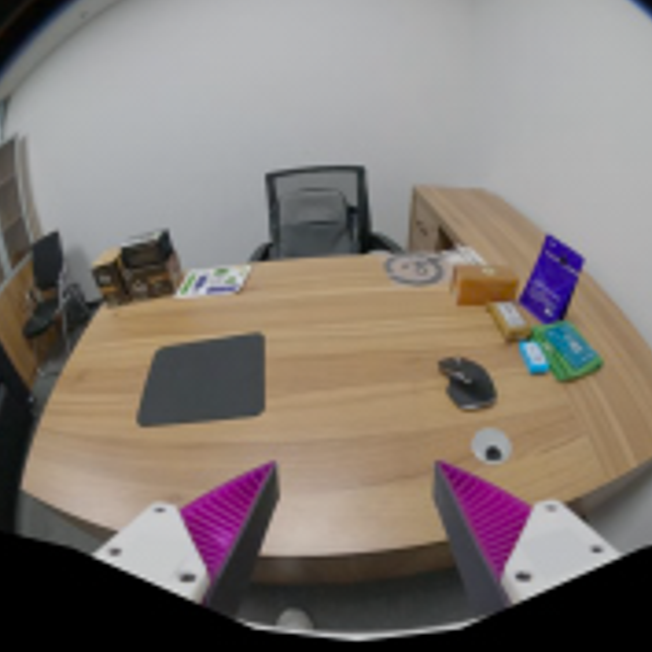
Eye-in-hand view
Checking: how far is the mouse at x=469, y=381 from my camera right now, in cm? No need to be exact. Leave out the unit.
49
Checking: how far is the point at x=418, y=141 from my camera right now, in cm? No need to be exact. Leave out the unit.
161
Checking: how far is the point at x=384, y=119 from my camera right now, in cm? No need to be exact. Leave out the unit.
153
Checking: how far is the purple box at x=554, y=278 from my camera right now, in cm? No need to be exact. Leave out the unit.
61
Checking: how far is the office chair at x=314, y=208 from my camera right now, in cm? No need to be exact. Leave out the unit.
120
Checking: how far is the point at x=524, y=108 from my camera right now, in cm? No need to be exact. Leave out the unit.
100
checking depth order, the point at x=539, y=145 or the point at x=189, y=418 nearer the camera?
point at x=189, y=418
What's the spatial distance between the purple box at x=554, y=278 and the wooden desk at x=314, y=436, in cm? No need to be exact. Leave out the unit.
63
